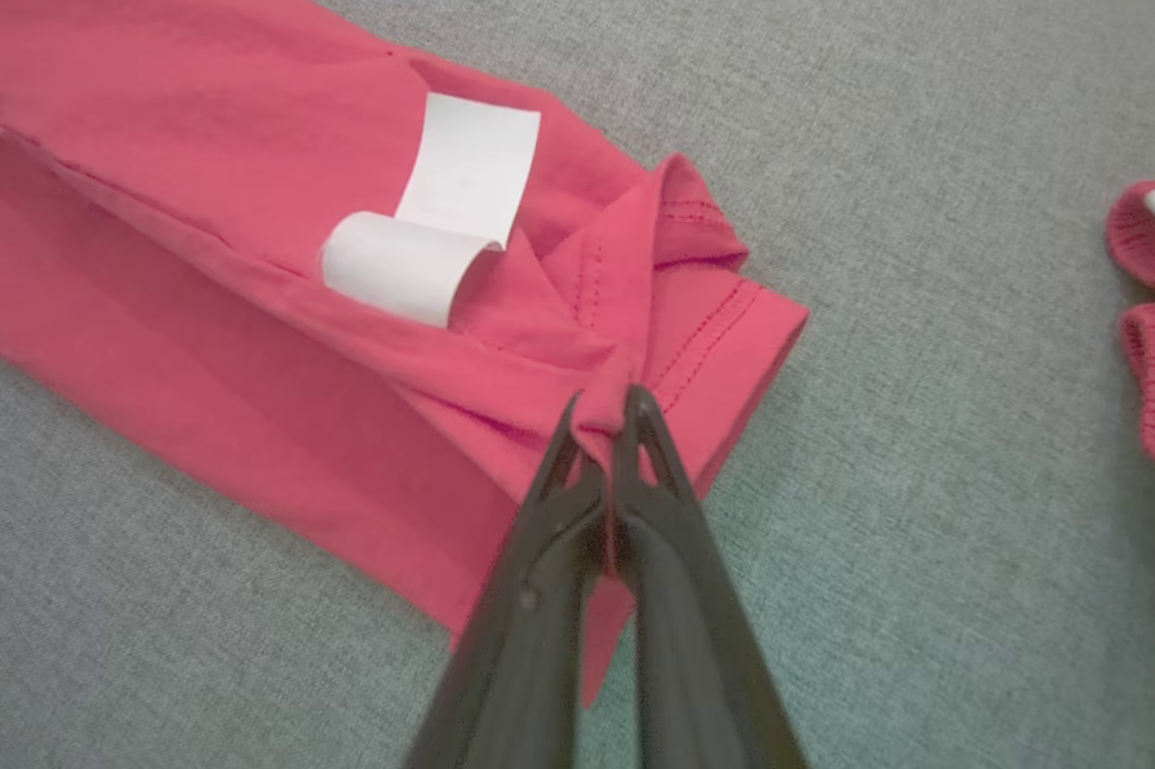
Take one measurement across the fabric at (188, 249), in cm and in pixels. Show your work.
Physical size ≈ 12.7 cm
Endpoints: (88, 411), (336, 14)
Size in pixels = sqrt((336 - 88)^2 + (411 - 14)^2) = 468 px
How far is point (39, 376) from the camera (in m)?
0.17
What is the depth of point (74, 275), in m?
0.17
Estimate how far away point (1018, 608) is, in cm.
14.6
